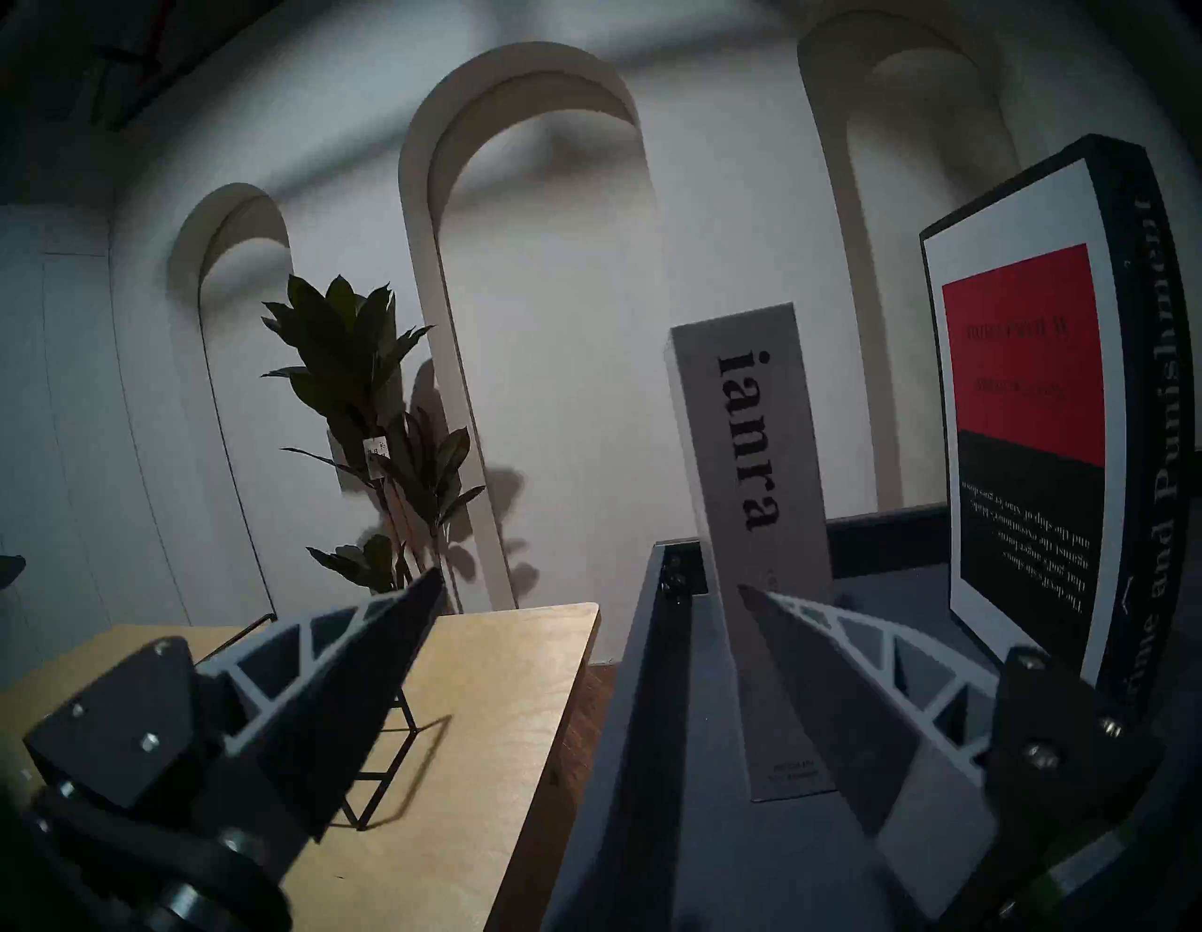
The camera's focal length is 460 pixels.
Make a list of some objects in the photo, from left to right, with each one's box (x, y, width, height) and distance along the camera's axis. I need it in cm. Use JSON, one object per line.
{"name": "green leafy plant", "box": [262, 276, 222, 316], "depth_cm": 121.9}
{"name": "dark gray tray", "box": [542, 513, 660, 419], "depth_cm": 19.3}
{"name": "white rectangular box", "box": [669, 304, 164, 496], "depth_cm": 16.8}

